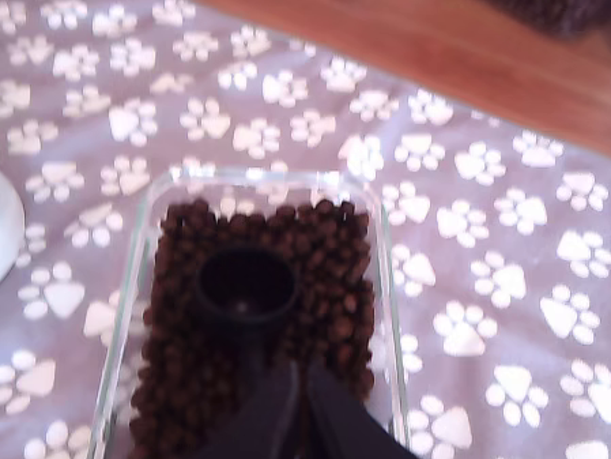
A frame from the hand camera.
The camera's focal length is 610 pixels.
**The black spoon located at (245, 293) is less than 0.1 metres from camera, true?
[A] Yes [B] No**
[B]

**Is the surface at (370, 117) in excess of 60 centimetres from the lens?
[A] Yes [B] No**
[B]

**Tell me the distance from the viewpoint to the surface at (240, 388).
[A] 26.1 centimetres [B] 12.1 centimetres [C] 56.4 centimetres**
[A]

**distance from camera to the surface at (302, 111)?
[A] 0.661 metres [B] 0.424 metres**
[B]

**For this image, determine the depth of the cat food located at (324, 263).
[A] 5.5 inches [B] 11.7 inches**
[B]

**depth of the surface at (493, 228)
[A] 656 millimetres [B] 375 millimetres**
[B]

